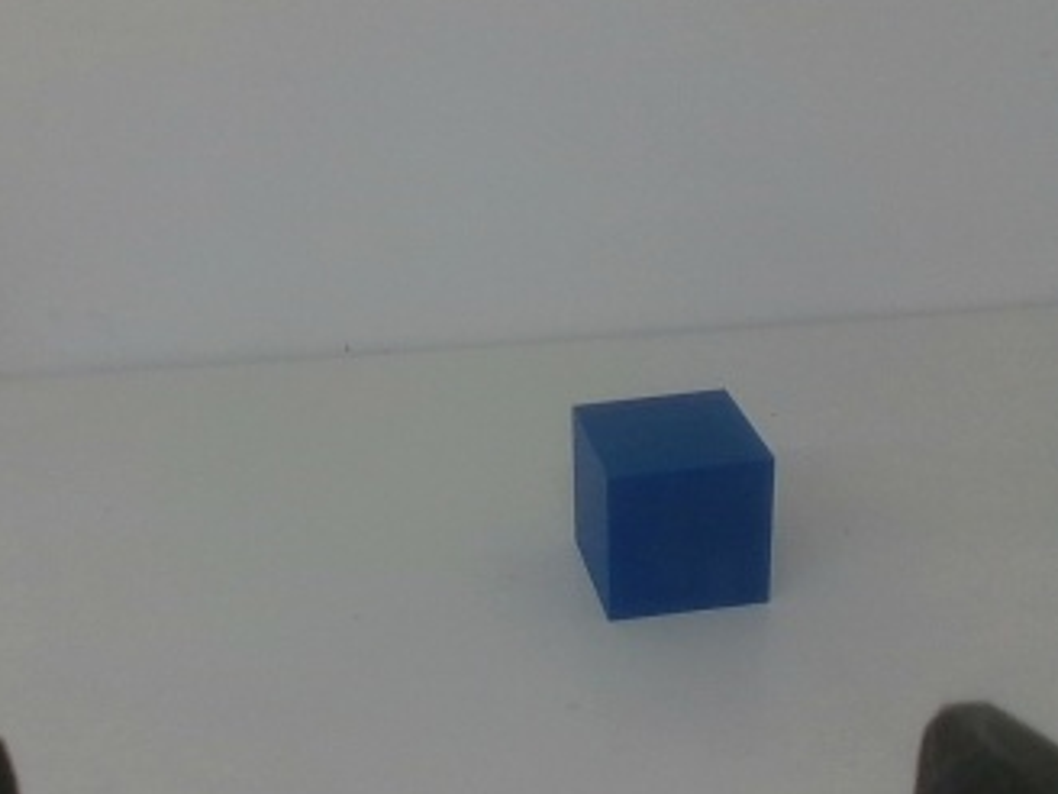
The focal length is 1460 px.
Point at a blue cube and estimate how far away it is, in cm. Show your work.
Pixel: (669, 505)
Endpoints: (663, 398), (686, 610)
Size in pixels = √((686 - 663)² + (610 - 398)²) = 213 px
True size ≈ 6.6 cm
Distance = focal length · true size / size in pixels = 1460 · 6.6 / 213 = 45.2 cm
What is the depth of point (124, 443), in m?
0.593
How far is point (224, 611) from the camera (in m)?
0.472
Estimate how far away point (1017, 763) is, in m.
0.102
